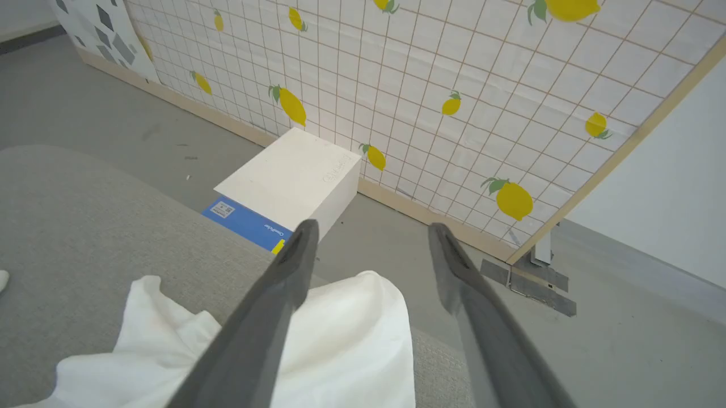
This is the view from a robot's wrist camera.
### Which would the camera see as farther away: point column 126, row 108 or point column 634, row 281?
point column 126, row 108

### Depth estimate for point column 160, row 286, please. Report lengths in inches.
9.8

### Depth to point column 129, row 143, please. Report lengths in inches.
35.0

